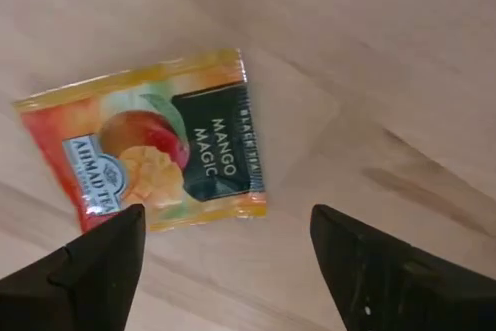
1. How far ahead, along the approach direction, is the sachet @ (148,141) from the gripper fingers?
0.9 cm
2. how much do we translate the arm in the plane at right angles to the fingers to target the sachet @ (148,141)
Left: 3.0 cm, then up: 2.4 cm
